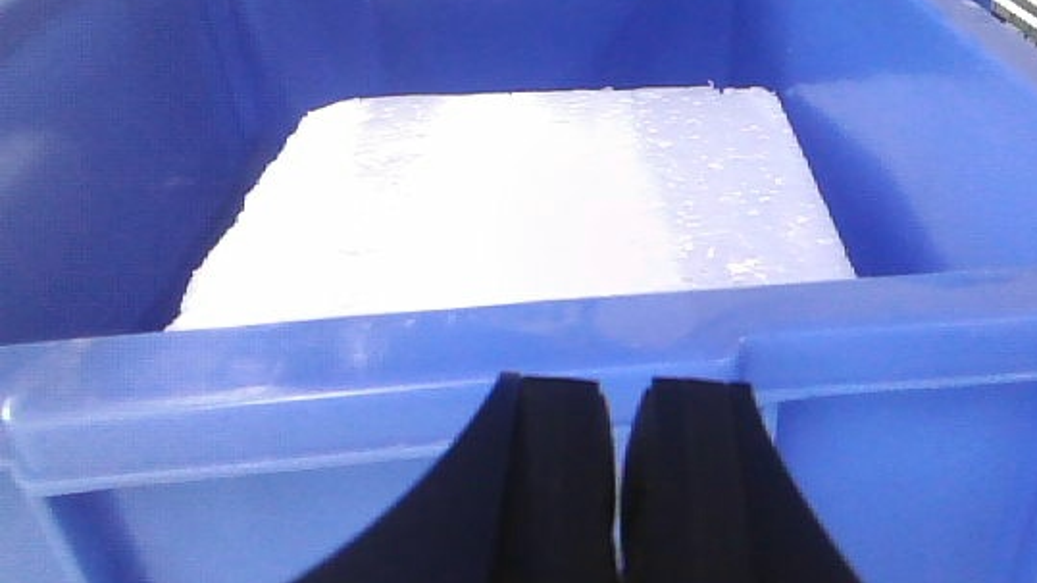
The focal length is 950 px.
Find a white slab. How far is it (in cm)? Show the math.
Location: (518, 201)
Edges: (235, 217), (810, 173)
Span in pixels = sqrt((810 - 235)^2 + (217 - 173)^2) = 577 px
Physical span ≈ 25.6 cm
Depth = focal length * physical span / span in pixels = 950 * 25.6 / 577 = 42.1 cm
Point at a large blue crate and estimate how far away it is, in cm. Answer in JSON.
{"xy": [962, 393], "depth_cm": 20.2}
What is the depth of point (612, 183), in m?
0.414
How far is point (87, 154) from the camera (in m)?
0.389
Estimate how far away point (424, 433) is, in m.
0.173
